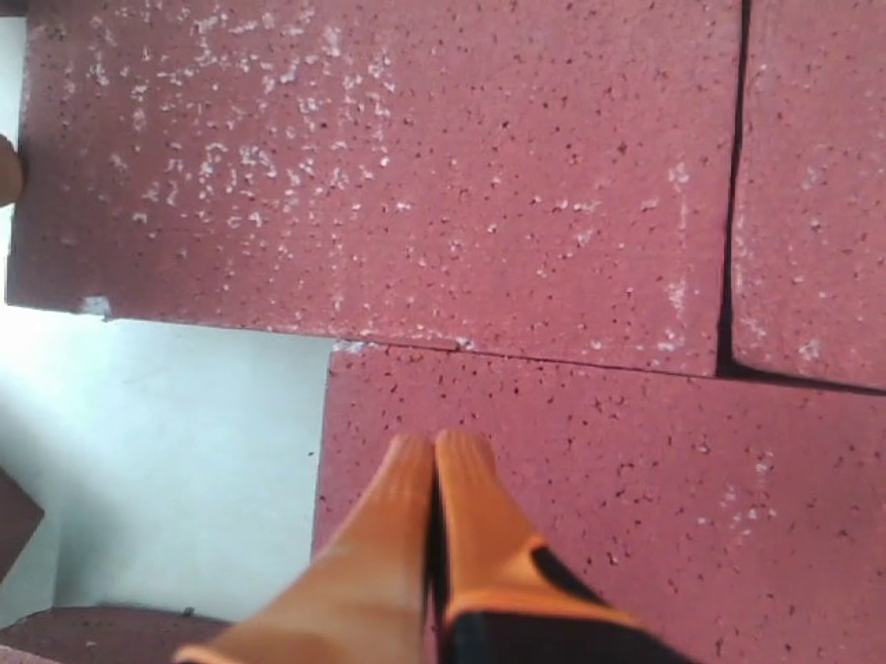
1. How far must the end effector move forward until its tips are level with the brick located at [810, 204], in cm? Roughly is fine.
About 7 cm, forward only.
2. how far left right up down to get on the brick located at [810, 204]
Use cm. Roughly is fine.
Roughly 10 cm to the right and 3 cm up.
